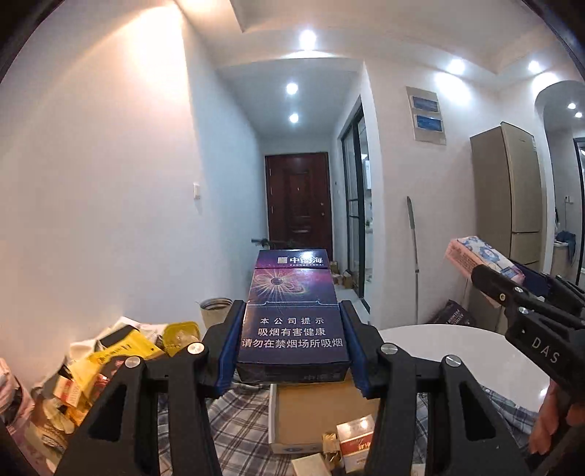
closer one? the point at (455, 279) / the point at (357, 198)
The point at (455, 279)
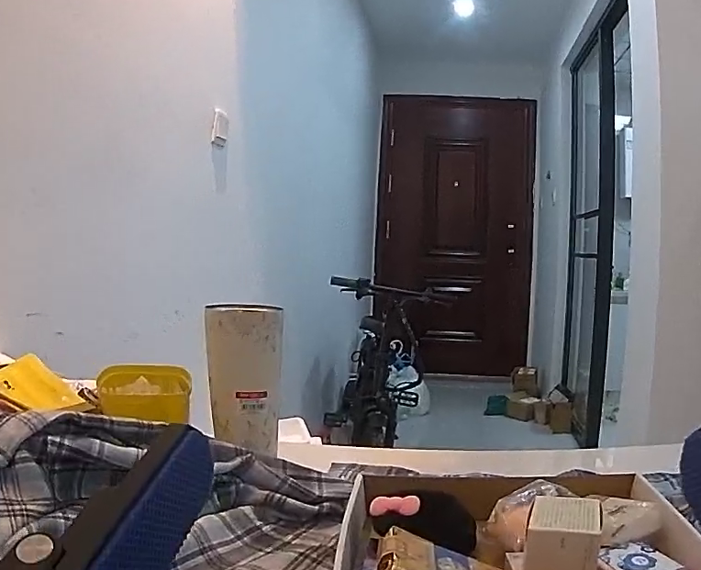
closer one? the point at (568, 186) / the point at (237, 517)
The point at (237, 517)
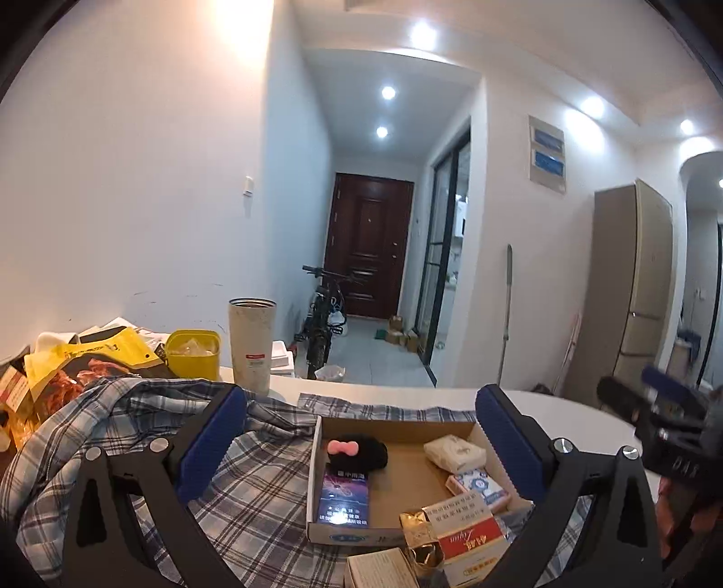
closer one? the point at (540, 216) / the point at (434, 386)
The point at (540, 216)
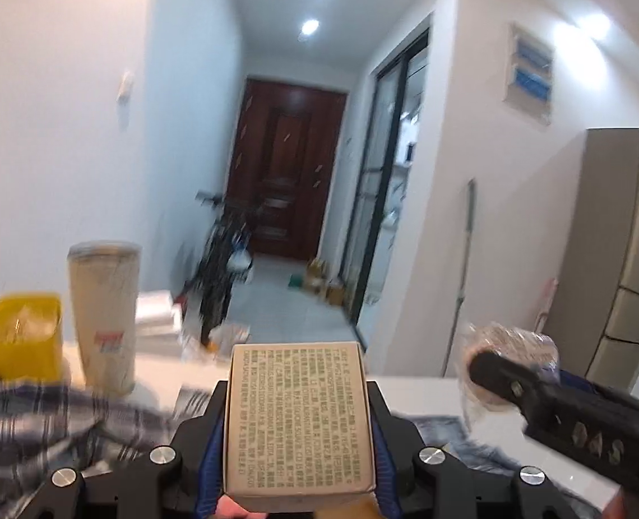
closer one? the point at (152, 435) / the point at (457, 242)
The point at (152, 435)
